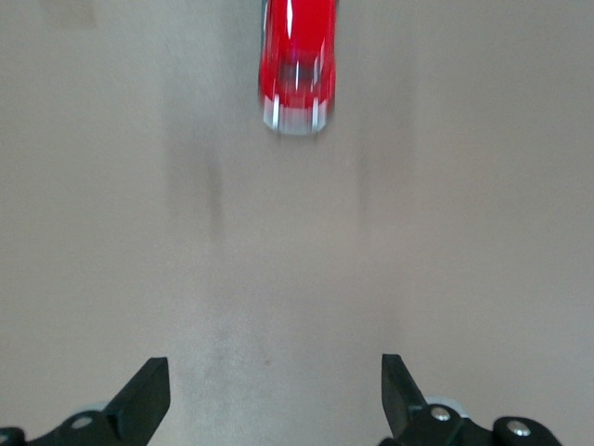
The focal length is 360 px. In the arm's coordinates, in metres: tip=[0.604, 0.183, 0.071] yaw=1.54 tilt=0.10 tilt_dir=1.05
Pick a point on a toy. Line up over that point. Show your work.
Toy: at (297, 65)
Going straight down, the gripper lands at: (274, 305)
Error right in the image ~ 0.015 m
Error up in the image ~ 0.143 m
Image right, in the arm's axes = (cos(yaw), sin(yaw)) = (cos(1.54), sin(1.54)) = (0.031, 1.000)
Image up, in the arm's axes = (-sin(yaw), cos(yaw)) = (-1.000, 0.031)
Move = error right * image right + error up * image up = 0.015 * (0.031, 1.000) + 0.143 * (-1.000, 0.031) = (-0.143, 0.019) m
Goal = tip + move = (0.604, 0.183) + (-0.143, 0.019) = (0.461, 0.202) m
Length of the move = sqrt((-0.143)**2 + 0.019**2) = 0.144 m
Lined up before the move (within 0.02 m)? 0.144 >= 0.02, so no
